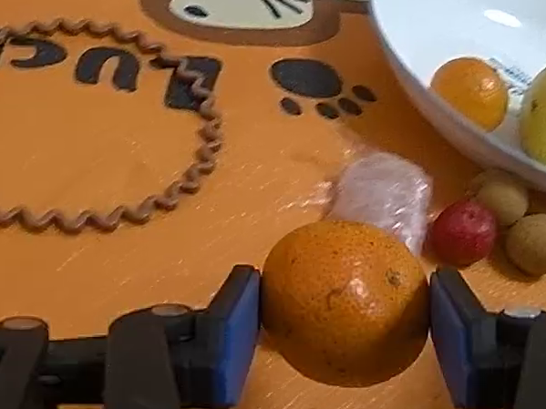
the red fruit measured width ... 0.029m.
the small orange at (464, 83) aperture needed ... 0.037m.
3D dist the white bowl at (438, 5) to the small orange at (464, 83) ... 0.100m.
